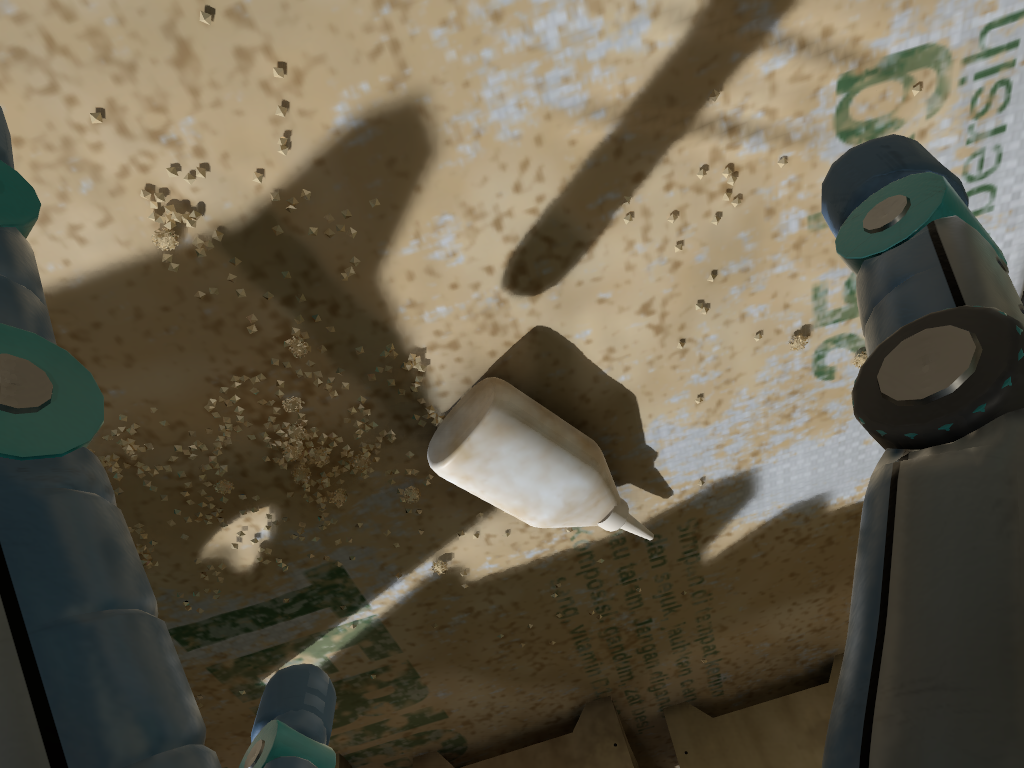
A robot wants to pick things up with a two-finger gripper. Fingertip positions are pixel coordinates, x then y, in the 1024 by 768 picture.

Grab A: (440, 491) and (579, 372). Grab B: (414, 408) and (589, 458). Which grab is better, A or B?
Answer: A

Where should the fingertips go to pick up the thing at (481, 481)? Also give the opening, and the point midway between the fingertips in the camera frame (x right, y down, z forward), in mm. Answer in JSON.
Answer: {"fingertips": [[507, 518], [624, 413]], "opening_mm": 53, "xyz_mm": [16, 27, 213]}

